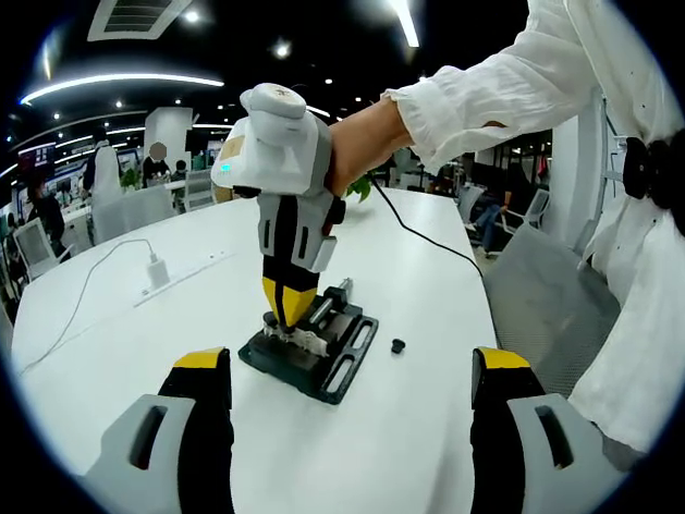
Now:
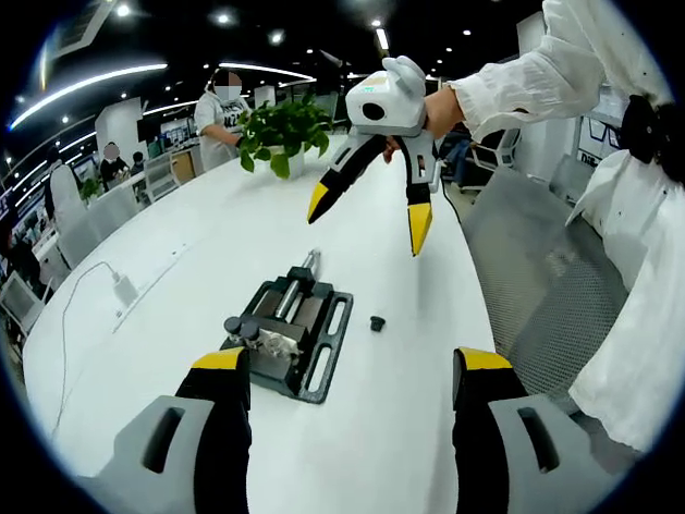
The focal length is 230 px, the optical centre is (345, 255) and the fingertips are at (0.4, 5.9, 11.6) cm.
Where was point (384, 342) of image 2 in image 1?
[403, 362]
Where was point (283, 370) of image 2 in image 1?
[309, 366]
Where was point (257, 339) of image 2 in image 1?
[291, 333]
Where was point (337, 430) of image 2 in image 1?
[347, 430]
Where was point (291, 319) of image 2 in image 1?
[323, 327]
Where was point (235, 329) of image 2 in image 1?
[273, 321]
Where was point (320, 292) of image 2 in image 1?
[351, 312]
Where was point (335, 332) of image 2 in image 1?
[359, 347]
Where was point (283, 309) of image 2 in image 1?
[317, 318]
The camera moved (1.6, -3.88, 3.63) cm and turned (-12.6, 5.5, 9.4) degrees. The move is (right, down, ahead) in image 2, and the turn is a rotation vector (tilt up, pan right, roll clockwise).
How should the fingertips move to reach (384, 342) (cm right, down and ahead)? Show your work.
Same point in image 1: (403, 362)
Lens distortion: too large to triangulate
Estimated depth ≈ 25.4 cm
Right of the camera ≈ 4.6 cm
Down from the camera ≈ 10.2 cm
From the fingertips = (right, down, depth) - fingertips = (4.6, 10.2, 25.4) - (0.4, 5.9, 11.6) = (4.2, 4.3, 13.8) cm
Between the fingers? no
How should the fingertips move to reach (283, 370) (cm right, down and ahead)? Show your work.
Same point in image 1: (309, 366)
Lens distortion: too large to triangulate
Estimated depth ≈ 18.3 cm
Right of the camera ≈ -5.6 cm
Down from the camera ≈ 10.3 cm
From the fingertips = (right, down, depth) - fingertips = (-5.6, 10.3, 18.3) - (0.4, 5.9, 11.6) = (-6.0, 4.4, 6.7) cm
Between the fingers? no
